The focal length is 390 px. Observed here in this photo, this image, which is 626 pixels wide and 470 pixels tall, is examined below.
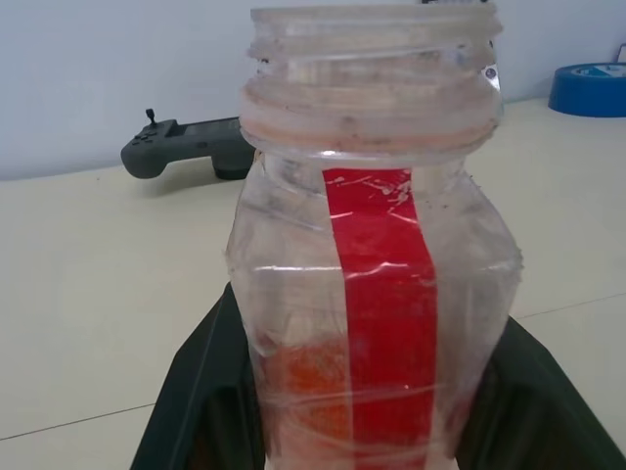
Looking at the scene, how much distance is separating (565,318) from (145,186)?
1.332 ft

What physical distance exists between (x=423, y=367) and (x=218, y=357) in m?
0.033

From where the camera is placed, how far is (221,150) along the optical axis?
389 millimetres

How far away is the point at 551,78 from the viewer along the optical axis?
57.9 centimetres

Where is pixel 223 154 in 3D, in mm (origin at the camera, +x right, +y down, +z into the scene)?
(-94, -85, 393)

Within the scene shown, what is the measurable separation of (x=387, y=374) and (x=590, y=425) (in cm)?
3.2

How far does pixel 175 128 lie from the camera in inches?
16.66

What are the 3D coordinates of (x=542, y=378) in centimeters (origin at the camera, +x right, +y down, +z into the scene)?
(3.7, 2.3, 6.2)

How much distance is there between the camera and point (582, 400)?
6.1 centimetres

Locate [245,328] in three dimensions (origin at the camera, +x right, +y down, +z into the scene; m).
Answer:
(-0.012, 0.016, 0.066)

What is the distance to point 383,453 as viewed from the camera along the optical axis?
2.53 inches

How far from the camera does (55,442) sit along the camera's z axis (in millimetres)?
175

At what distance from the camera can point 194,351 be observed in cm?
6.6

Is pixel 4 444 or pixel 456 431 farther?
pixel 4 444

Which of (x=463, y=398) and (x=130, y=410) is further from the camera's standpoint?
(x=130, y=410)

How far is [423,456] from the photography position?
66 millimetres

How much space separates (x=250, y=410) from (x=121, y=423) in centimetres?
15.4

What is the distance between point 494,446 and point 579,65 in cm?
66.6

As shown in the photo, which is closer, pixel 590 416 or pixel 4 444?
pixel 590 416

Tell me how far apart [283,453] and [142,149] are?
369 millimetres

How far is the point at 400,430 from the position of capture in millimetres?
63
